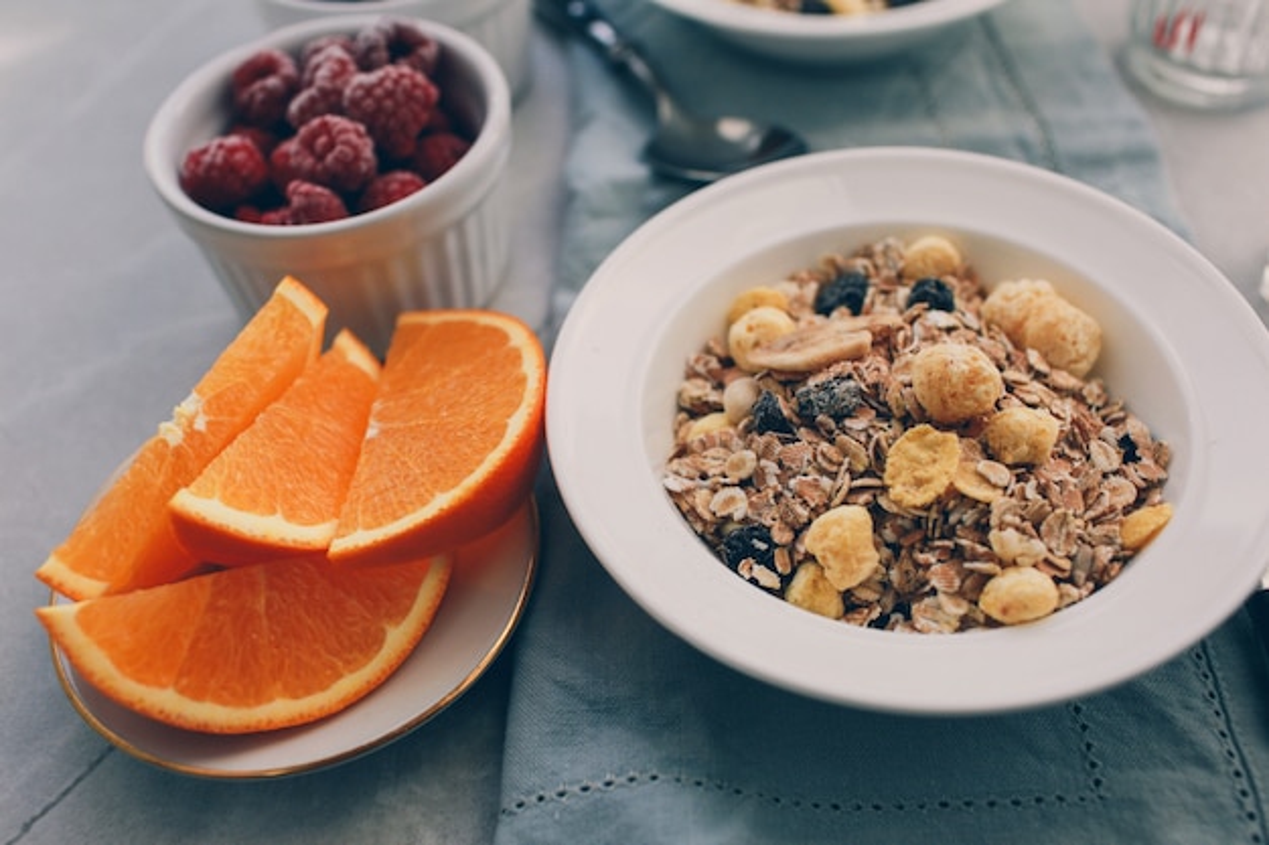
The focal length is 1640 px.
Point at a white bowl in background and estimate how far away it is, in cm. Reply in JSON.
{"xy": [363, 244], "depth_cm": 41.1}
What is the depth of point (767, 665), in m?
0.33
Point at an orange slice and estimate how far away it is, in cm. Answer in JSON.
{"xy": [252, 639], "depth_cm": 35.5}
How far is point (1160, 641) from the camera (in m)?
0.32
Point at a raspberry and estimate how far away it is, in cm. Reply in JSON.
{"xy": [327, 155], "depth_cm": 41.6}
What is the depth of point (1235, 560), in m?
0.33
